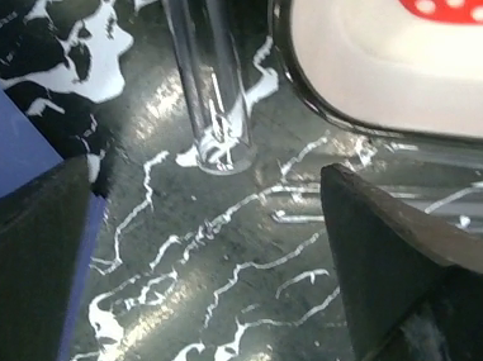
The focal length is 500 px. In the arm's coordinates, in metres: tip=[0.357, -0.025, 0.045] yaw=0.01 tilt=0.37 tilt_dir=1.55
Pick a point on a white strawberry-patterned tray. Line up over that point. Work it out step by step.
White strawberry-patterned tray: at (453, 12)
Where the gripper would land: (207, 117)
Error right in the picture ≈ 0.077 m
Error up in the picture ≈ 0.043 m
Picture right, in the arm's axes = (cos(yaw), sin(yaw)) = (cos(0.01), sin(0.01)) = (1.000, 0.010)
Picture up, in the arm's axes = (-sin(yaw), cos(yaw)) = (-0.010, 1.000)
Move = error right × picture right + error up × picture up = 0.077 × (1.000, 0.010) + 0.043 × (-0.010, 1.000) = (0.077, 0.044) m
Target = tip + move = (0.357, -0.025) + (0.077, 0.044) = (0.434, 0.019) m
Length of the move = √(0.077² + 0.044²) = 0.089 m
Already lined up (within 0.02 m)? 0.089 ≥ 0.02, so no
